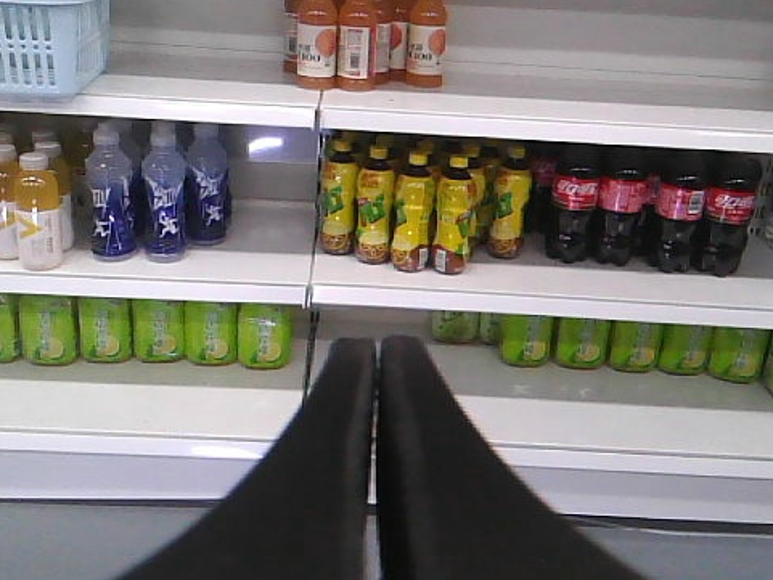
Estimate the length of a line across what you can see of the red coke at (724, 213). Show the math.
Physical size ≈ 7.0 cm
Edge pixels: (703, 209), (749, 219)
Apparent size = √((749 - 703)² + (219 - 209)²) = 47 px
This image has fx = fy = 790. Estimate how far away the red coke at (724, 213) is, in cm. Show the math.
Distance = focal length · physical size / apparent size = 790 · 7.0 / 47 = 117.7 cm
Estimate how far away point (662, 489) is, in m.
1.247
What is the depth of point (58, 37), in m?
1.093
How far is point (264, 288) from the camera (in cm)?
129.5
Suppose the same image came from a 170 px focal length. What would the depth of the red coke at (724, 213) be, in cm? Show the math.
Distance = focal length · physical size / apparent size = 170 · 7.0 / 47 = 25.3 cm
